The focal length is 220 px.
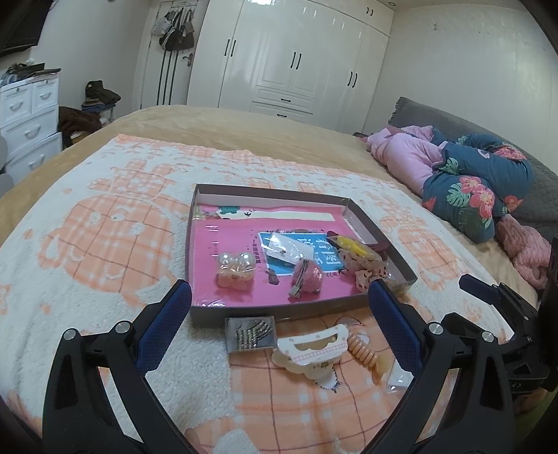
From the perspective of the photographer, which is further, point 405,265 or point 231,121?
point 231,121

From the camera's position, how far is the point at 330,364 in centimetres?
16.8

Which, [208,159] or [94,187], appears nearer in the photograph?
[94,187]

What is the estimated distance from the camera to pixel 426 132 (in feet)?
4.339

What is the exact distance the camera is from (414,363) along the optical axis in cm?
5.6

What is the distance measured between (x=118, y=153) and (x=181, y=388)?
55.8cm

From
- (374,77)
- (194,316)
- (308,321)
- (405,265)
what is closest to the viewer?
(194,316)

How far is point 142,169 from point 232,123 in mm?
751

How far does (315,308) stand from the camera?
212 mm

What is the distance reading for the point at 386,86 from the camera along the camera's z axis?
2183 millimetres

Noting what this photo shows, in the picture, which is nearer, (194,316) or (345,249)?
(194,316)

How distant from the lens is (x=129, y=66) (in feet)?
5.871

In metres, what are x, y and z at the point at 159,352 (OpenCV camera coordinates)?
(-0.048, 0.051, 0.067)

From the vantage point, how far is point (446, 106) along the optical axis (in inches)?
54.29

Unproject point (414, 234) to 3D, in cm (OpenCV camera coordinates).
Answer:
(33.1, 1.9, 45.9)

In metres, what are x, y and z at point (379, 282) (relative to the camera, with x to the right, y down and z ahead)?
(0.052, 0.029, 0.102)

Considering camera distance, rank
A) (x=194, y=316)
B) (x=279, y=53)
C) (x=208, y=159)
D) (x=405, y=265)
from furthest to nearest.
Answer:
1. (x=279, y=53)
2. (x=208, y=159)
3. (x=405, y=265)
4. (x=194, y=316)

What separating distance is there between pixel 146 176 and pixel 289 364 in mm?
418

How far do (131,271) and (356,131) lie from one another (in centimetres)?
314.3

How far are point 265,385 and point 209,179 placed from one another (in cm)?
38.5

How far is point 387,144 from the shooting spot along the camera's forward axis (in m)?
0.950

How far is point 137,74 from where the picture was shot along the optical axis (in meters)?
2.049

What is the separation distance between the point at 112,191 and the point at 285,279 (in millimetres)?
340
